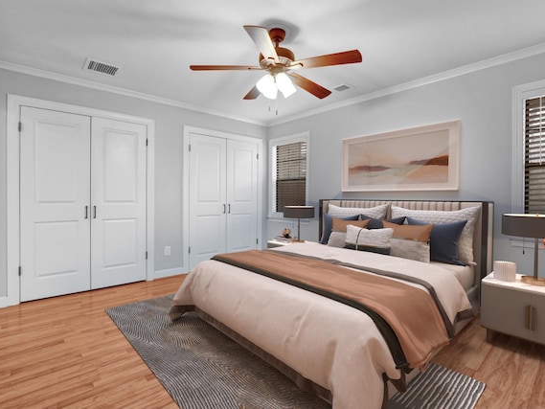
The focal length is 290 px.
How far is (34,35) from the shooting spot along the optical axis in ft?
8.91

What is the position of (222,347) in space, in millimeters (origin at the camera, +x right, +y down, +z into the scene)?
(-390, 1126, 2346)

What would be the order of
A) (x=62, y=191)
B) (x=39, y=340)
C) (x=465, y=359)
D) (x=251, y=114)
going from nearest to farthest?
(x=465, y=359) → (x=39, y=340) → (x=62, y=191) → (x=251, y=114)

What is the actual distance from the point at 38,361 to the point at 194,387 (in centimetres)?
125

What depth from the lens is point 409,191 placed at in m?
3.55

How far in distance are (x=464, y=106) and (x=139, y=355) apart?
3.87 m

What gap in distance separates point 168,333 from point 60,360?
74cm

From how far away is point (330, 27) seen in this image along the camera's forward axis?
7.99ft

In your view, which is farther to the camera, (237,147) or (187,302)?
(237,147)

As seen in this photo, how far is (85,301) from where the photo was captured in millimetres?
3457

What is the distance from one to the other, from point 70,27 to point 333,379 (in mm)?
3276

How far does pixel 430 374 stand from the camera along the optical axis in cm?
193

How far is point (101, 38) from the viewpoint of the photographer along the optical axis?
2718 millimetres

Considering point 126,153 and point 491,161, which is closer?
point 491,161

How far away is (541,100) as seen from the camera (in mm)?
2645

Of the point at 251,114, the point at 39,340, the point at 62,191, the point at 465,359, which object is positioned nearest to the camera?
the point at 465,359

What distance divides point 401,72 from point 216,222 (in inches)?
134

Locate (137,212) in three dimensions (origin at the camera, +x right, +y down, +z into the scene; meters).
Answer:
(-1.85, 0.11, 4.14)

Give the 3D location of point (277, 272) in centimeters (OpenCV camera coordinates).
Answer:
(4, 52, 223)

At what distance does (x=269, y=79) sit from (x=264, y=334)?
6.48 ft

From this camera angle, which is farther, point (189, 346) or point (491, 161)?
point (491, 161)

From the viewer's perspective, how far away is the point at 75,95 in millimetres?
3657

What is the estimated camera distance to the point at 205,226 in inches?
190
